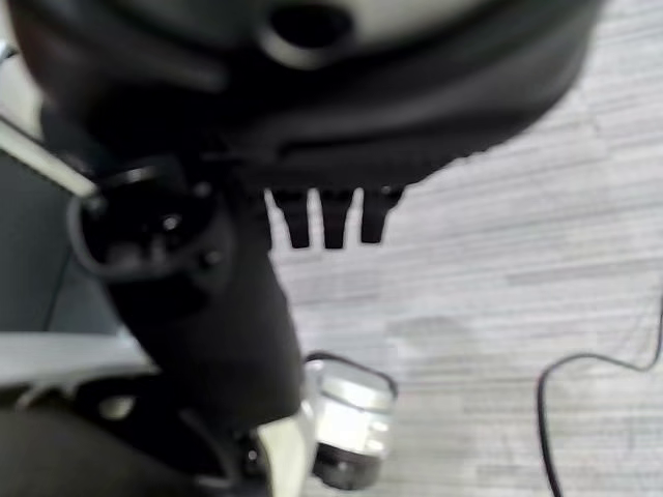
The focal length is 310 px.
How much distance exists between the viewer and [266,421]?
14.7cm

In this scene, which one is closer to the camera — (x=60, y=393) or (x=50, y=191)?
(x=60, y=393)

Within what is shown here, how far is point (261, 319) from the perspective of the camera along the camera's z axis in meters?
0.079

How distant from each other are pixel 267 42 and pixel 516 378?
2.210ft

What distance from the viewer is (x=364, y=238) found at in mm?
147

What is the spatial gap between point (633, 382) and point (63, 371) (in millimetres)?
726

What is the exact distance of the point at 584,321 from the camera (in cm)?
55.7

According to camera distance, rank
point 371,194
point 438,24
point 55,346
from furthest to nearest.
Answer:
point 55,346 > point 371,194 > point 438,24

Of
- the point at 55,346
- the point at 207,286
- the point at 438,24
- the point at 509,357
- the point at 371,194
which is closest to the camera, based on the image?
the point at 438,24

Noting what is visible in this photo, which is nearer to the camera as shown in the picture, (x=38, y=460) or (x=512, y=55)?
(x=512, y=55)

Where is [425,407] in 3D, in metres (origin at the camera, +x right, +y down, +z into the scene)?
(0.185, 0.287, 0.604)

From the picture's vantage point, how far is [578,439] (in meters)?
0.504

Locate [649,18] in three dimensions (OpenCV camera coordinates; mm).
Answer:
(761, -571, 715)

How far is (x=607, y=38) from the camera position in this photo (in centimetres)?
73.7

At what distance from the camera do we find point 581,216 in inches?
24.36

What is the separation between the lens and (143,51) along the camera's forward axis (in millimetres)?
38

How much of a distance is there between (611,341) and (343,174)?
688 mm

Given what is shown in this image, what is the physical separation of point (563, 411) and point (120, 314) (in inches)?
26.74

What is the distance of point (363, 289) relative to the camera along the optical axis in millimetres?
741

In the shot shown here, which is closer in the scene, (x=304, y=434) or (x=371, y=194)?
(x=371, y=194)

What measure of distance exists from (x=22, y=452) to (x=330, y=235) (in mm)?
131

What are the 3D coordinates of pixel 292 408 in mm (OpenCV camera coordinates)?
(-17, 71, 149)

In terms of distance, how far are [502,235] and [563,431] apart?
0.365m
